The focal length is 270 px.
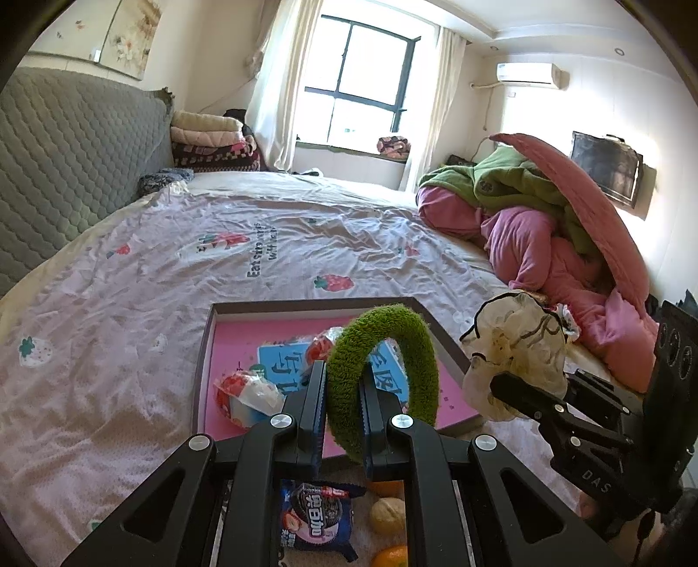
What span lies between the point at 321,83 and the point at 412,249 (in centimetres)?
323.9

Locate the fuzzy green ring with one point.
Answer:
(388,371)

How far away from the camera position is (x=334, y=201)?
107.5 cm

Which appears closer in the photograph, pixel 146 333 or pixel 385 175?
pixel 146 333

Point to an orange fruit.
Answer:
[391, 556]

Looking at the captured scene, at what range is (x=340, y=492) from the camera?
16.3cm

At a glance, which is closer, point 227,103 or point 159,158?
point 159,158

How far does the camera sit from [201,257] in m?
0.47

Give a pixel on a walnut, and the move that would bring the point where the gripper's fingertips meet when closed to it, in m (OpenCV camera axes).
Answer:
[388, 515], offset (0.033, 0.127, 0.021)

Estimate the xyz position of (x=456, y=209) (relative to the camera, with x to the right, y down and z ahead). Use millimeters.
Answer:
(420, -338, 909)

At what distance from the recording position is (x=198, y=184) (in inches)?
43.18

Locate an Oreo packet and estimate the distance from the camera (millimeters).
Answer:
[316,519], 144 millimeters

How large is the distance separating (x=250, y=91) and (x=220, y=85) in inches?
12.68

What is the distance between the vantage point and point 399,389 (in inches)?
11.51

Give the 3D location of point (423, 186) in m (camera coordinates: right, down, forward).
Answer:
(0.341, -0.490, 1.063)

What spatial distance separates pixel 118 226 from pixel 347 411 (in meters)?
0.77

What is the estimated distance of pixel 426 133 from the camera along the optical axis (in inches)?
98.59

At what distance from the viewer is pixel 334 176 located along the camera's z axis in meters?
2.74

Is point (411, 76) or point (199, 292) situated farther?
point (411, 76)

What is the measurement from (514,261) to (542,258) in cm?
9.0

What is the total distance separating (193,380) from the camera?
25.4cm
